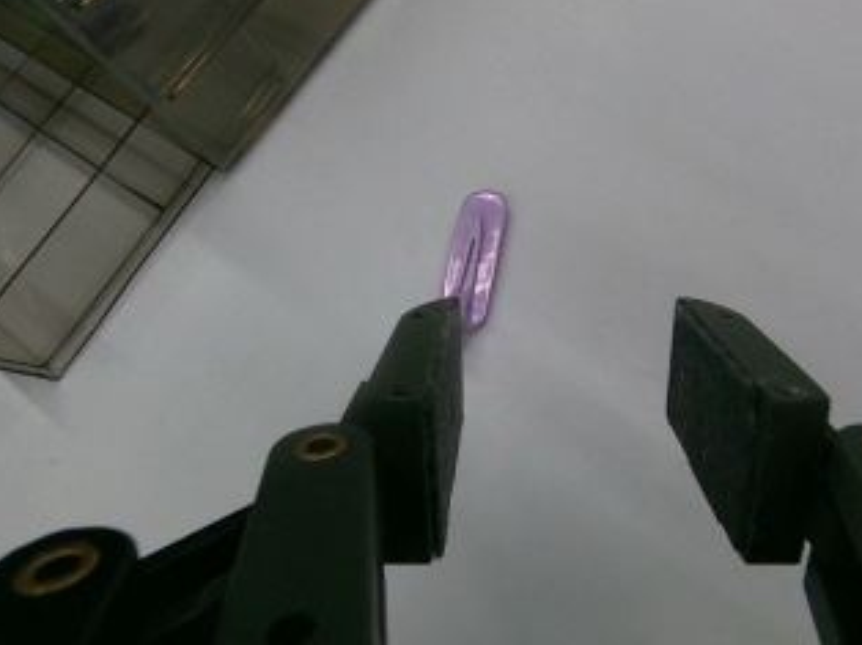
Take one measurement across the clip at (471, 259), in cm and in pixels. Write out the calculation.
Real span: about 1.6 cm
Endpoints: (451, 255), (499, 265)
Span in the image = sqrt((499 - 451)^2 + (265 - 255)^2) = 49 px
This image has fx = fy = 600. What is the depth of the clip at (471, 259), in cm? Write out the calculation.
Depth = focal length * real span / span in the image = 600 * 1.6 / 49 = 19.6 cm
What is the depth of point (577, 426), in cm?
16.3
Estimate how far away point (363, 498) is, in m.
0.06
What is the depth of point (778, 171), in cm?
17.7
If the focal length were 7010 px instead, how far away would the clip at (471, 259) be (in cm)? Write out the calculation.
Depth = focal length * real span / span in the image = 7010 * 1.6 / 49 = 228.9 cm
